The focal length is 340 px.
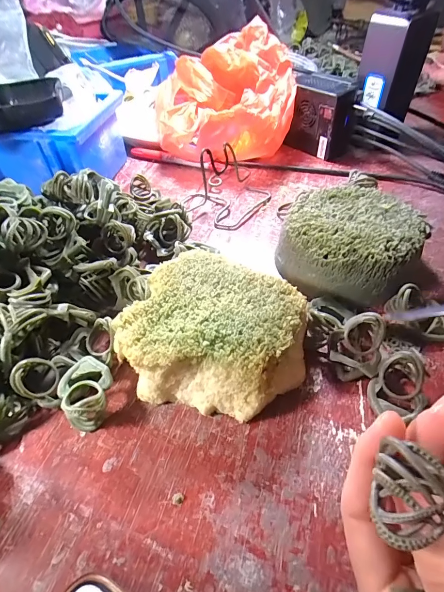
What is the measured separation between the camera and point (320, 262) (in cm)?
24.4

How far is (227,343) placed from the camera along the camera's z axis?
7.48 inches

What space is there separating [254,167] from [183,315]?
0.888 feet

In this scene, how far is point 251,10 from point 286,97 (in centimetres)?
30.8

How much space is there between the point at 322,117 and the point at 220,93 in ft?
0.40

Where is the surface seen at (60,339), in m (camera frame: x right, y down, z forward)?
(-0.118, 0.032, 0.246)

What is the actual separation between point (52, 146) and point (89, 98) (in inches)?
3.38

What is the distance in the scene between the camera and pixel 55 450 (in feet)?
0.64

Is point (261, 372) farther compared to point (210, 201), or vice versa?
point (210, 201)

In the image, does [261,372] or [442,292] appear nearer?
[261,372]

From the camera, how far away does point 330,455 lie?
0.609 ft

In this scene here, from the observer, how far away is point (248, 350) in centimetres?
18.6

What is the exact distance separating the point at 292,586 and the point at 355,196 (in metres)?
0.26

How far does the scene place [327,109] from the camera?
37.4cm

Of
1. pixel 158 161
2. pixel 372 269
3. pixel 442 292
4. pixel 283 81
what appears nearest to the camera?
pixel 372 269

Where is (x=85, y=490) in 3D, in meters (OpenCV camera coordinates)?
(-0.073, 0.104, 0.179)

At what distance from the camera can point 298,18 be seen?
0.60 m

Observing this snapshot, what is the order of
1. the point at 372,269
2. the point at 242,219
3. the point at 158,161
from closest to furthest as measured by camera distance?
1. the point at 372,269
2. the point at 242,219
3. the point at 158,161

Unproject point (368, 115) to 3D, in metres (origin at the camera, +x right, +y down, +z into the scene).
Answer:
(0.161, -0.199, 0.370)

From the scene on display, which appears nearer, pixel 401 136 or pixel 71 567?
pixel 71 567

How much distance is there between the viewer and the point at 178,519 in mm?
168

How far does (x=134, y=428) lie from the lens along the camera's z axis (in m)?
0.20

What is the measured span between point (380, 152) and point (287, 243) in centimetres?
23.5
